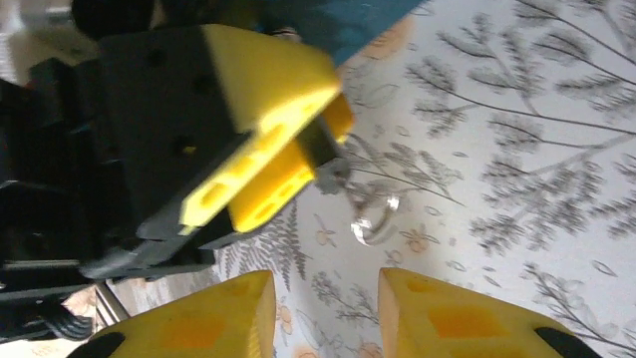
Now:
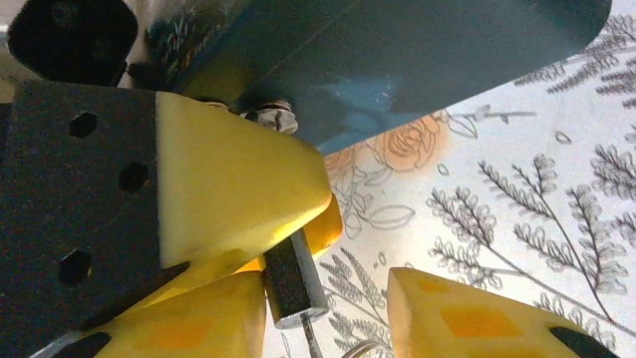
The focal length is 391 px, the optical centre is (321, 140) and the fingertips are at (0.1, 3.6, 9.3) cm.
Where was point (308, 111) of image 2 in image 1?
[309, 31]
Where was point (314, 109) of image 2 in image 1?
[313, 29]
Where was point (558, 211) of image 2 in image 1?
[496, 50]
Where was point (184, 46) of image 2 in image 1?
out of view
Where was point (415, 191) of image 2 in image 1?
[395, 70]
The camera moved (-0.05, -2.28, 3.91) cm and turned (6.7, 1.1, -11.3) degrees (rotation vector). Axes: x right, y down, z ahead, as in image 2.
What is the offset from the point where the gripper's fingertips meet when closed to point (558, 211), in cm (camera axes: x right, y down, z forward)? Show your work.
Same point in image 1: (496, 50)
Lens distortion: small
With the camera's turn undone = (496, 50) rotated by (-6.7, -1.1, 11.3) degrees = (494, 132)
Shift in y = 132 - 211 = -79 px
Pixels from centre = 132 - 140 = -8 px
Depth = (focal length · move down - pixels from centre · move ahead) / shift = (391 · (-2.28) - (-8) · 3.91) / (-79) = (-891.48 - (-31.28)) / (-79) = -860.2 / (-79) = 10.9 cm
Right of the camera = (x - centre x) · depth / focal length = (558 - 321) · 10.9 / 391 = 6.6 cm
Down from the camera = (y - centre y) · depth / focal length = (211 - 140) · 10.9 / 391 = 2.0 cm
Offset = (right, down, depth) - fingertips = (6.6, 2.0, 10.9) - (0.1, 3.6, 9.3) = (6.5, -1.6, 1.6) cm
Between the fingers? no
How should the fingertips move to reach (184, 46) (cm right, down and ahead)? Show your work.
Same point in image 1: out of view, so can't triangulate
Estimated depth ≈ 10.0 cm
Right of the camera = (x - centre x) · depth / focal length = (184 - 321) · 10.0 / 391 = -3.5 cm
Down from the camera = (y - centre y) · depth / focal length = (46 - 140) · 10.0 / 391 = -2.4 cm
Offset = (right, down, depth) - fingertips = (-3.5, -2.4, 10.0) - (0.1, 3.6, 9.3) = (-3.6, -6.0, 0.7) cm
Between the fingers? no
